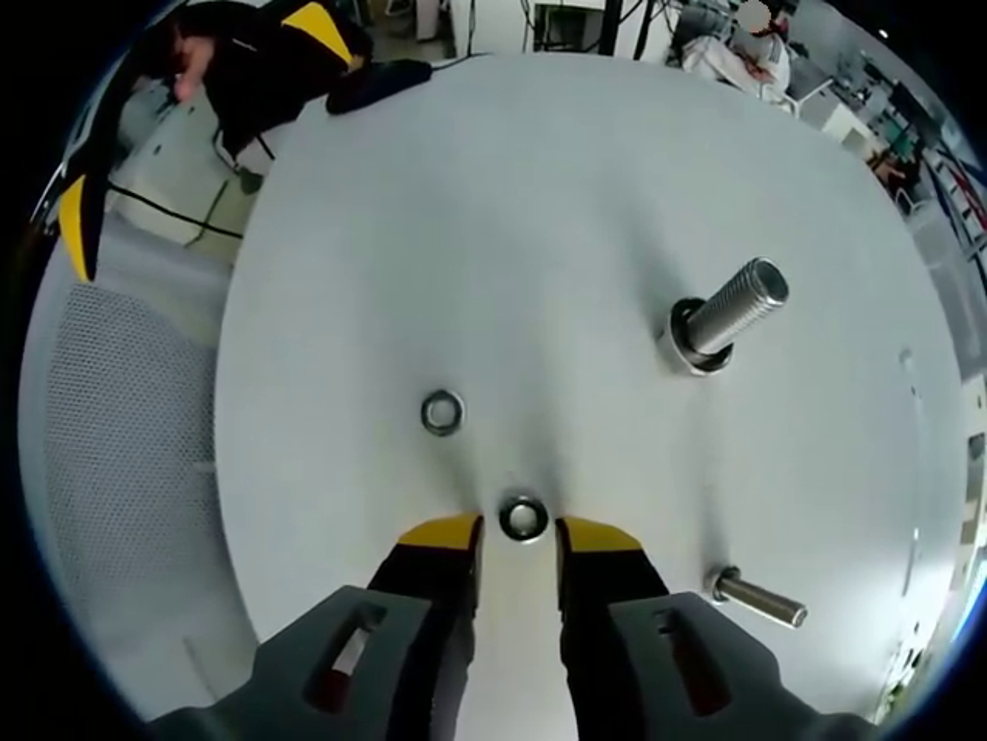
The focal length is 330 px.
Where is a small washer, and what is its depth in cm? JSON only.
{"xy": [443, 409], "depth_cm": 13.4}
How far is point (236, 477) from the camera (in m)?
0.126
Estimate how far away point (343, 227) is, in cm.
16.4
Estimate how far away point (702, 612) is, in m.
0.049
